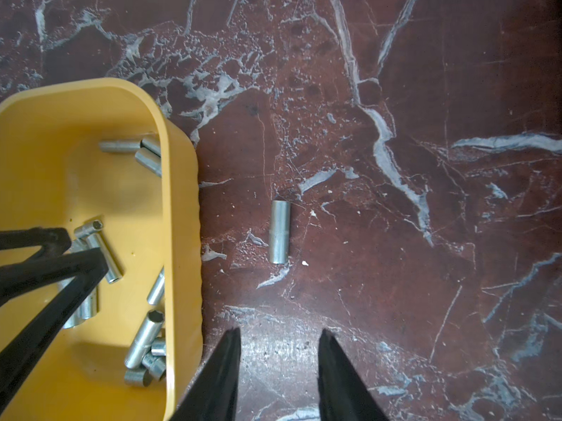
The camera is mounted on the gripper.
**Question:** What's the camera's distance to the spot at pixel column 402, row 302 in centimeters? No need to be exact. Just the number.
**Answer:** 19

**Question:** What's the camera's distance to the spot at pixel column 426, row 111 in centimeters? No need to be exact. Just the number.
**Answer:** 19

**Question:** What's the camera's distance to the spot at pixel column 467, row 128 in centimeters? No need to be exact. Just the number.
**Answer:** 19

